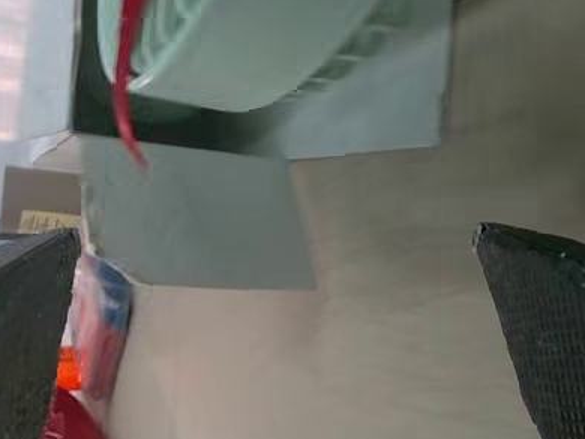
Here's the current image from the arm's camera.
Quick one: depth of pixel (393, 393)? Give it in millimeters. Approximately 186 mm
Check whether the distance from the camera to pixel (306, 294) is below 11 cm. No
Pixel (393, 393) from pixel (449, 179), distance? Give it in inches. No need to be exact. Approximately 3 in
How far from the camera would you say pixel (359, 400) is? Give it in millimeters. Approximately 204 mm
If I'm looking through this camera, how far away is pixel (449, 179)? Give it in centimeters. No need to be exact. Approximately 16 cm
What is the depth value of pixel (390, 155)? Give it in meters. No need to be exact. Approximately 0.19 m
